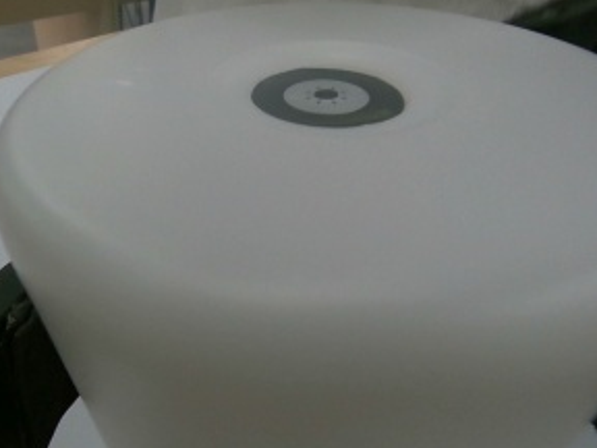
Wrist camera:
**Question:** Between the surface at (401, 312) and the surface at (25, 17), what's the distance (centimetres)?
**Answer:** 179 centimeters

**Question:** Which object lies further away from the lens, the surface at (25, 17) or the surface at (455, 303)?
**Answer:** The surface at (25, 17)

**Question:** How far away does the surface at (81, 15) sit from the point where this was shot (centimetres)?
**Answer:** 160 centimeters

**Question:** Tell me if the surface at (96, 434) is beyond 6.2 centimeters from the camera.
**Answer:** Yes

**Question:** what depth is the surface at (409, 343) at
(in centimetres)
**Answer:** 5 centimeters

